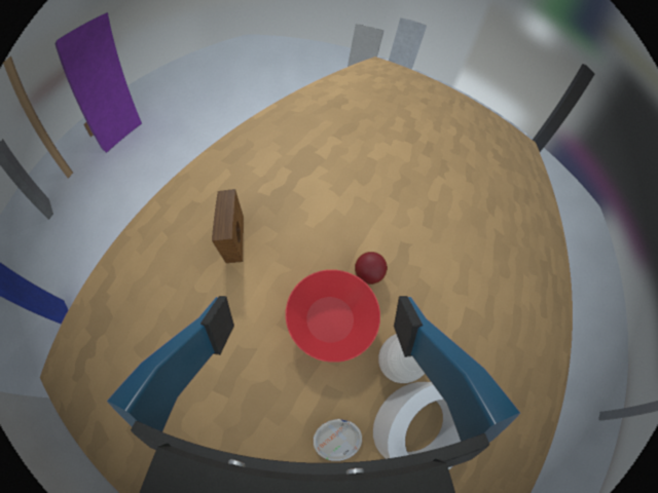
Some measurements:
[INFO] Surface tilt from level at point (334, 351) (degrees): 55
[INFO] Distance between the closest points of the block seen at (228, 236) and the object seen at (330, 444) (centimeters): 21.4
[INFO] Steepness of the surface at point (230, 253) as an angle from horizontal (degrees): 90
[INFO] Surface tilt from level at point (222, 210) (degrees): 0
